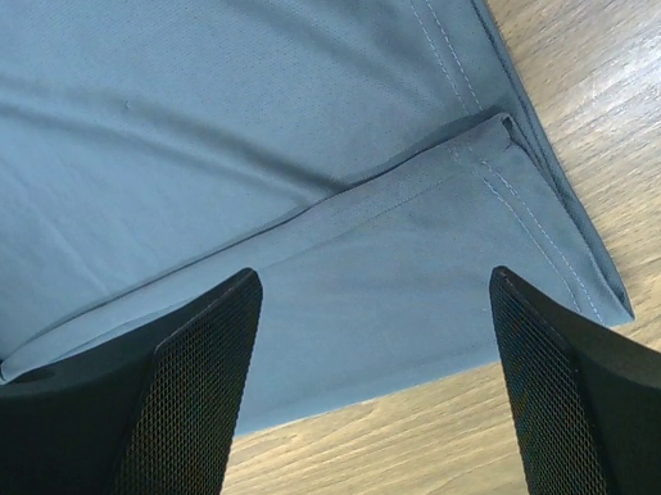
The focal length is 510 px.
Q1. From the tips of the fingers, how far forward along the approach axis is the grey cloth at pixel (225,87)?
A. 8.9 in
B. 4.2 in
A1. B.

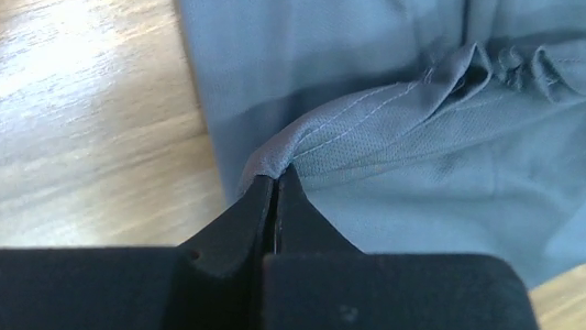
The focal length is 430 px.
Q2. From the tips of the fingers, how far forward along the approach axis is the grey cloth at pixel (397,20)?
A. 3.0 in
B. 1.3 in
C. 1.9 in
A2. A.

